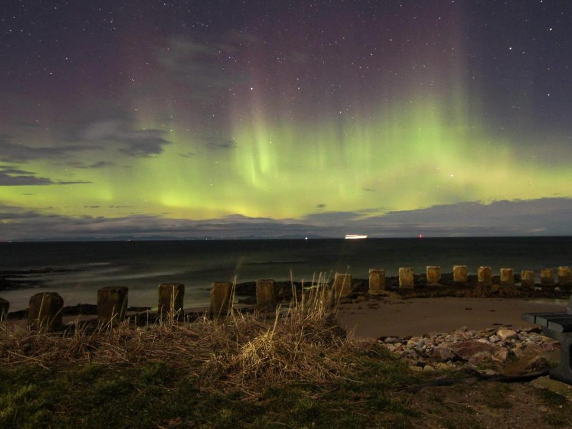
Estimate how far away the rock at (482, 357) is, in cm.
593.4
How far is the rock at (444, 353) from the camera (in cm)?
628.1
